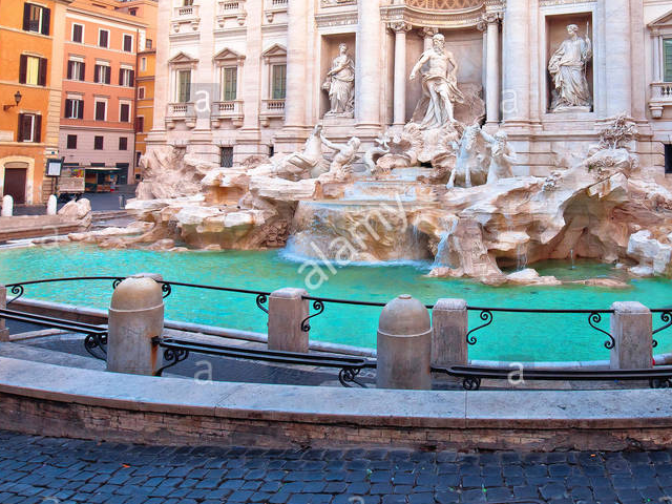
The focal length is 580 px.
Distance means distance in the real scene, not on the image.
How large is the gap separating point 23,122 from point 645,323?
34810 mm

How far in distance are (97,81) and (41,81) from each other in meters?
8.66

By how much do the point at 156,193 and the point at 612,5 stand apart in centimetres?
2346

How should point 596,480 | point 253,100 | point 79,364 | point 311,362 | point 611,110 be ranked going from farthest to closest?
point 253,100, point 611,110, point 79,364, point 311,362, point 596,480

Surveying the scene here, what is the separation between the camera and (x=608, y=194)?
1506cm

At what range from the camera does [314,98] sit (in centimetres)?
2733

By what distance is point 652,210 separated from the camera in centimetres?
1571

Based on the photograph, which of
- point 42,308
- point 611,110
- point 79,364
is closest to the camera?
point 79,364

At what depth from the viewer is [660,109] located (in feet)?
64.5

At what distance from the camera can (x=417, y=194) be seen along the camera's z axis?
17.0m

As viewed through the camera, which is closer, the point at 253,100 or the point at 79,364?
the point at 79,364

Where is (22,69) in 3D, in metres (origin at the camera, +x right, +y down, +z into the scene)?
(-16.05, -9.82, 33.00)

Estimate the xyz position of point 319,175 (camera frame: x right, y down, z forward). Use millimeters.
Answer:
(-474, -2738, 20676)

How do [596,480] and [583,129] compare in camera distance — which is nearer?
[596,480]

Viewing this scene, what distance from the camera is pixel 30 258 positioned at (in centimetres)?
1769

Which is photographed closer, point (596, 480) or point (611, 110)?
point (596, 480)

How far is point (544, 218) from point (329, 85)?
597 inches

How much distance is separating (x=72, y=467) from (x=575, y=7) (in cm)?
2218

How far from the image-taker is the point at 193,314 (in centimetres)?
1093

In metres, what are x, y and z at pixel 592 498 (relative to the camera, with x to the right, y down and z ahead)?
(1.62, 1.53, 3.70)

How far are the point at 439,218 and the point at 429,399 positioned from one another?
1100 centimetres

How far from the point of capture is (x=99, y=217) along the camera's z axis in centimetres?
2559

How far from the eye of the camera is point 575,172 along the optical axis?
50.2 ft
